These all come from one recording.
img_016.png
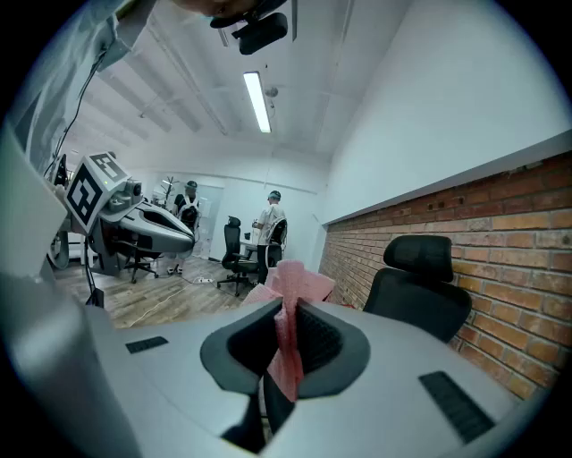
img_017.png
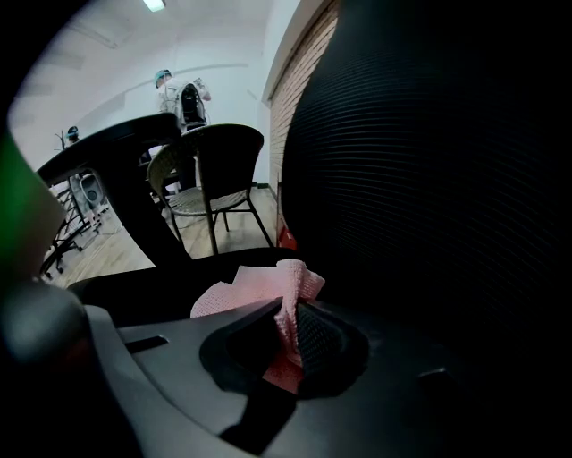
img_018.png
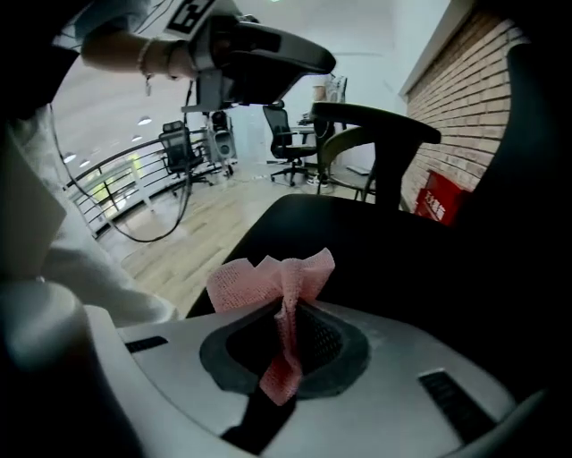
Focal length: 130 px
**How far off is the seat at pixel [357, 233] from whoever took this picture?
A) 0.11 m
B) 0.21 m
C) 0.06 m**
B

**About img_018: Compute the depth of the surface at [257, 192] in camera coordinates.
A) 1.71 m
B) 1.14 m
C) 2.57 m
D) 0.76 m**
A

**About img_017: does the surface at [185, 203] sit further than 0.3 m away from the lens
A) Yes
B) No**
A

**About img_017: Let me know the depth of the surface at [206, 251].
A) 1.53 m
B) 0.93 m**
B

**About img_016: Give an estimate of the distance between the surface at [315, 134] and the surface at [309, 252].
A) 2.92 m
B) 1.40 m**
A

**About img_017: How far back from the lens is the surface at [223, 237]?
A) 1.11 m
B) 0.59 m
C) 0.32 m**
A

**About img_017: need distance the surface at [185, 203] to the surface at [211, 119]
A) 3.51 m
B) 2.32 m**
B

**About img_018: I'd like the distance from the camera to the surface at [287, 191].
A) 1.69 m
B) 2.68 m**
A

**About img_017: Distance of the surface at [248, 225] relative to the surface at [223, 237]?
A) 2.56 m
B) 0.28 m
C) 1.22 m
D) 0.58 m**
B

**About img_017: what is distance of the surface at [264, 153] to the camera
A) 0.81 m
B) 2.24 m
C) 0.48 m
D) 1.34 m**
B

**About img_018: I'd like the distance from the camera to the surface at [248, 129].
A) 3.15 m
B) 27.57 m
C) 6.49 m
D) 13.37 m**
A

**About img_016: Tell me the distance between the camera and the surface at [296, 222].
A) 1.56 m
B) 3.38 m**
B

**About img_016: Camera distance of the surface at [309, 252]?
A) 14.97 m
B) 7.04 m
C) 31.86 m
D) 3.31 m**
D

